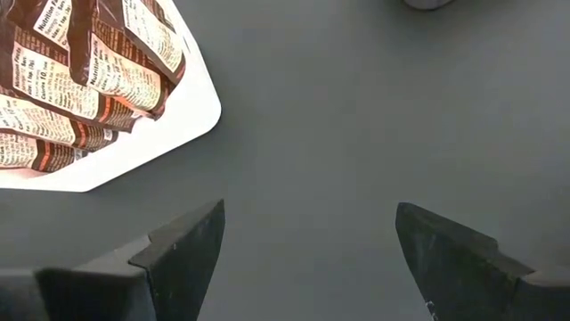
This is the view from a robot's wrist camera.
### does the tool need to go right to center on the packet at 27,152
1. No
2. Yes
1. No

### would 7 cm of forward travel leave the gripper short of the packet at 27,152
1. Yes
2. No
1. Yes

